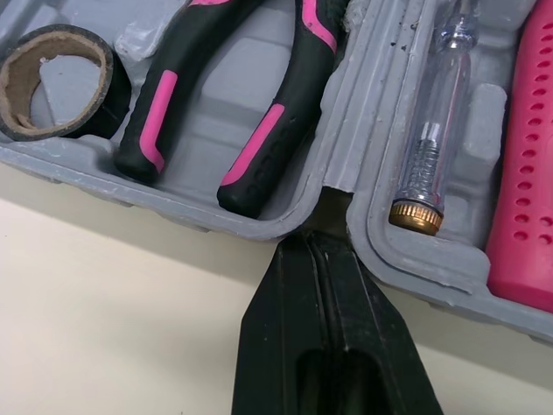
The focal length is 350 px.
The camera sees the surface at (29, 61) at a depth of 4.4 in.
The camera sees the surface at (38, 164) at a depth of 3.5 in.
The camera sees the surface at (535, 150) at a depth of 3.5 in.
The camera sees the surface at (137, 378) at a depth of 3.6 in.
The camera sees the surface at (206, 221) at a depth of 3.3 in.
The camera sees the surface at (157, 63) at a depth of 4.0 in.
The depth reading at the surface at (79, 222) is 4.1 in.
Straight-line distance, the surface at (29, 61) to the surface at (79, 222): 2.2 in.
